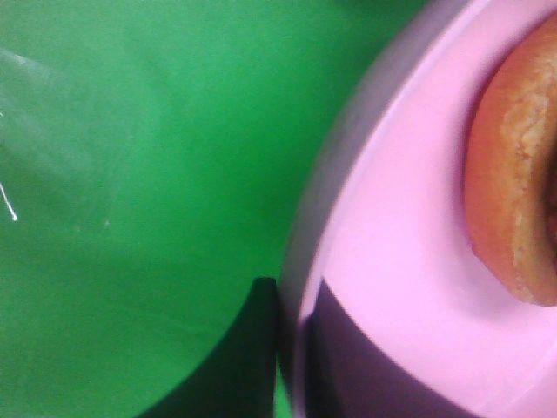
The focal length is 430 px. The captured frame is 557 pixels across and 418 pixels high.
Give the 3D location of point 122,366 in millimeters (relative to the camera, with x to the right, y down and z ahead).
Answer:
(-75, 83, 210)

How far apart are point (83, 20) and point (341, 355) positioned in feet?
0.47

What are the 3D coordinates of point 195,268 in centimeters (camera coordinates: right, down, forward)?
(-4.1, 3.7, 21.2)

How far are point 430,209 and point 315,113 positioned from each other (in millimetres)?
95

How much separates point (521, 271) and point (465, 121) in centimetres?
4.9

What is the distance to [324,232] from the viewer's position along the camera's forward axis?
90mm

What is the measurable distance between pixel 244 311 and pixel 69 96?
0.373 feet

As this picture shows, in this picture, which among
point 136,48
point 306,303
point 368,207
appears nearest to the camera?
point 306,303

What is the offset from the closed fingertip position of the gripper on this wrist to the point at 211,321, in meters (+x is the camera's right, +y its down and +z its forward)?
(-0.036, 0.036, 0.108)

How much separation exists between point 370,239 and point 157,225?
0.343ft

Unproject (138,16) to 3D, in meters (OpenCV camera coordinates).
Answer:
(-0.052, -0.066, 0.163)

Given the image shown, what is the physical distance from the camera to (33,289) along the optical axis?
0.582ft

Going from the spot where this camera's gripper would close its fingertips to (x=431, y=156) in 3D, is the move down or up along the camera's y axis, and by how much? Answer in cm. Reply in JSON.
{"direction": "up", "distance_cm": 4.2}

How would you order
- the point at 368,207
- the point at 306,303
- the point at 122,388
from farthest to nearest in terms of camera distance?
the point at 122,388, the point at 368,207, the point at 306,303

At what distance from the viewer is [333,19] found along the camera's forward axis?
0.21 metres

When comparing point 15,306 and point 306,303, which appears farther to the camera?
point 15,306

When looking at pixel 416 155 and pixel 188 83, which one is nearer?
pixel 416 155

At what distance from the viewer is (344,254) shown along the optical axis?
123 millimetres

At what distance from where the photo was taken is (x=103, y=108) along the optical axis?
16.8cm

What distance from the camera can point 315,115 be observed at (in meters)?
0.22

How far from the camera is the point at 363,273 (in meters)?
0.13

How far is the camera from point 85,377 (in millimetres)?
202

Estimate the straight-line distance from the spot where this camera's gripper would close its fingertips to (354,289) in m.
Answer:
0.02

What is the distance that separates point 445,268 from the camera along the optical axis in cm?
15.0

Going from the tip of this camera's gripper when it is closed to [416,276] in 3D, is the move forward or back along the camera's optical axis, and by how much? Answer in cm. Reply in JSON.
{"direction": "forward", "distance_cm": 2.4}

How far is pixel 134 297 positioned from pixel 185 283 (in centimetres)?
2.4

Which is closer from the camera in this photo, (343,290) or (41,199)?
(343,290)
